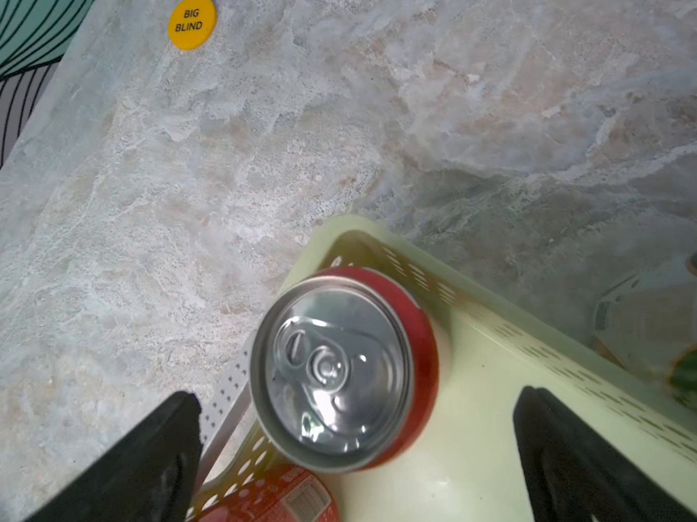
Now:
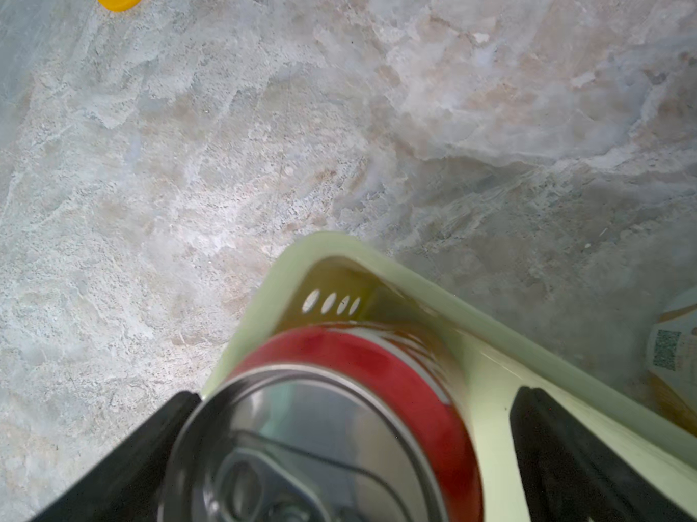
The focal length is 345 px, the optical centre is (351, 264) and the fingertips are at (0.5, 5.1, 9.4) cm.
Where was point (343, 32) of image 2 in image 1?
[365, 70]
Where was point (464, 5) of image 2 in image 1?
[461, 52]
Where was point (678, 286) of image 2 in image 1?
[620, 272]
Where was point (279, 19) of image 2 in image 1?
[315, 59]
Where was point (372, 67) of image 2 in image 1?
[387, 99]
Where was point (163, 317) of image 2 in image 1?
[214, 291]
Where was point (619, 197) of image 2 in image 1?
[577, 203]
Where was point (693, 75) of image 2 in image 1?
[636, 110]
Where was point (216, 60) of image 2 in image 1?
[263, 90]
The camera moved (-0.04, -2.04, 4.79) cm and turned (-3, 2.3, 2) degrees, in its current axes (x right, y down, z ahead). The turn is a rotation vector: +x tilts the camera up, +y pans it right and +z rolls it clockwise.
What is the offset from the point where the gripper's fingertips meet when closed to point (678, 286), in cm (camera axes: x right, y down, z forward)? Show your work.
In image 1: (620, 272)
Lens distortion: small
Without the rotation = (620, 272) rotated by (3, -2.3, -2) degrees = (598, 245)
Shift in x = 598 − 678 = -80 px
Pixels from centre = 598 − 351 = 247 px
Depth = (focal length × move right − pixels from centre × move ahead) ÷ shift = (345 × (-0.04) − 247 × 4.79) ÷ (-80) = (-13.8 − 1183.13) ÷ (-80) = -1196.93 ÷ (-80) = 15.0 cm
Right of the camera = (x − centre x) × depth ÷ focal length = (678 − 351) × 15.0 ÷ 345 = 14.2 cm
Down from the camera = (y − centre y) × depth ÷ focal length = (286 − 264) × 15.0 ÷ 345 = 1.0 cm
Offset = (right, down, depth) − fingertips = (14.2, 1.0, 15.0) − (0.5, 5.1, 9.4) = (13.7, -4.1, 5.6) cm
Between the fingers? no
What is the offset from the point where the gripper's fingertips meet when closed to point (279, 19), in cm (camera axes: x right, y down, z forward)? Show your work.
In image 1: (315, 59)
Lens distortion: small, but non-square pixels can throw off triangulation
Depth by eye ≈ 22.1 cm
Right of the camera ≈ -4.6 cm
Down from the camera ≈ -14.7 cm
Offset = (right, down, depth) − fingertips = (-4.6, -14.7, 22.1) − (0.5, 5.1, 9.4) = (-5.1, -19.8, 12.7) cm
Between the fingers? no
